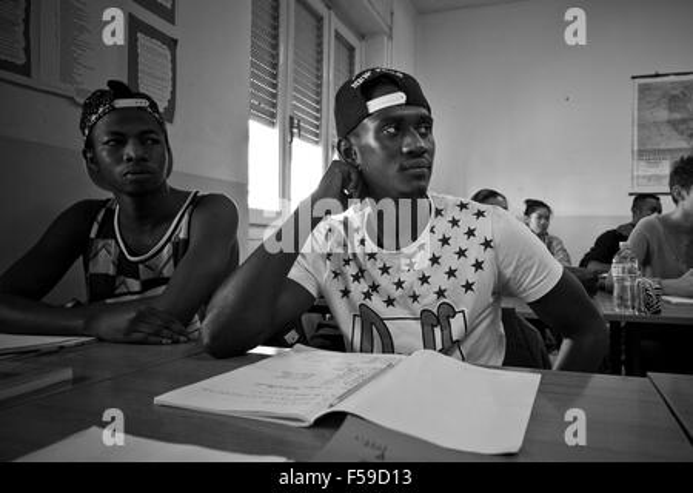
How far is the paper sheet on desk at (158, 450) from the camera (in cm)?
52.1
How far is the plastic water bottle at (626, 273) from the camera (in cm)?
213.9
